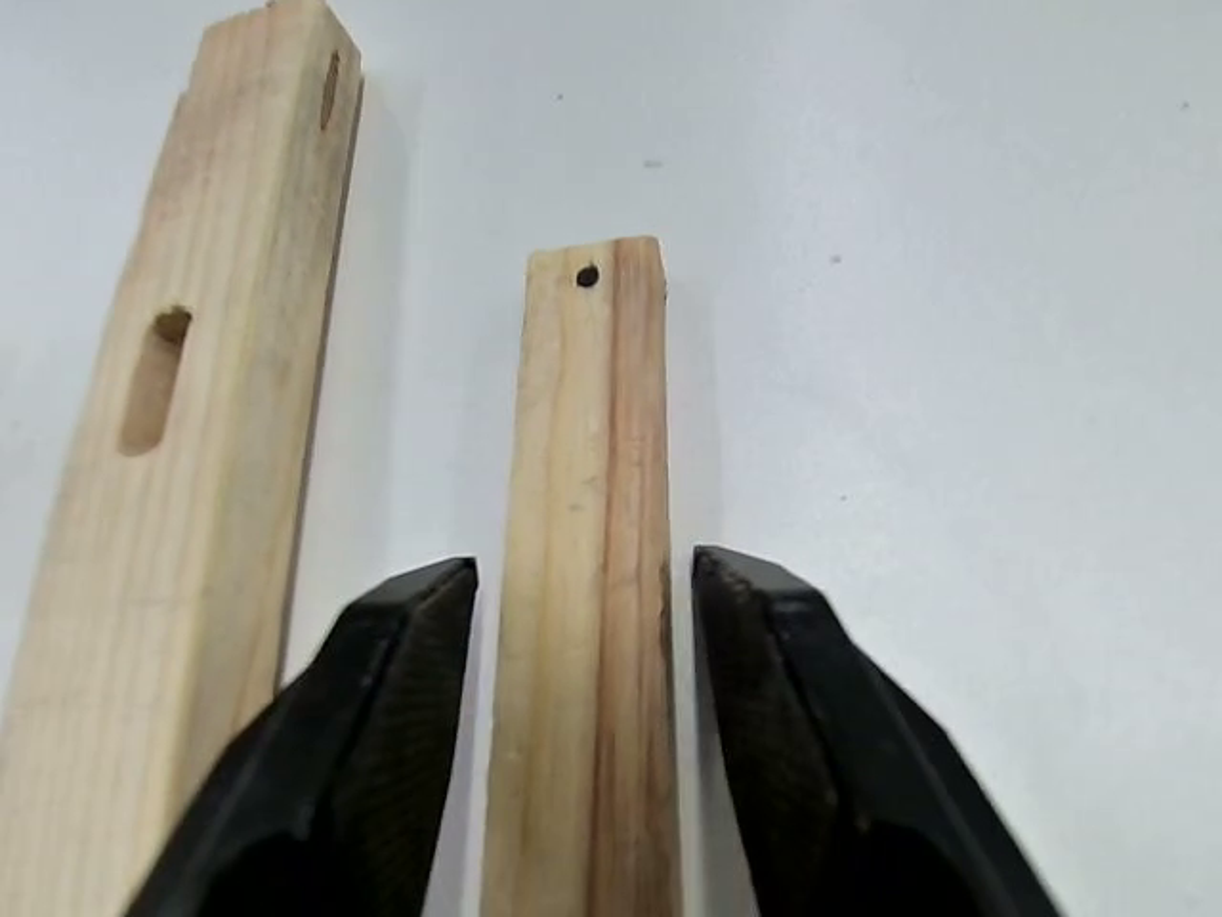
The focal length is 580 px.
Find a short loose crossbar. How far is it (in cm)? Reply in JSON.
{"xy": [583, 461], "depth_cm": 10.0}
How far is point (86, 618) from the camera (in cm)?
9.8
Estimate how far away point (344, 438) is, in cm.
13.0
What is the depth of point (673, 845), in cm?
8.3
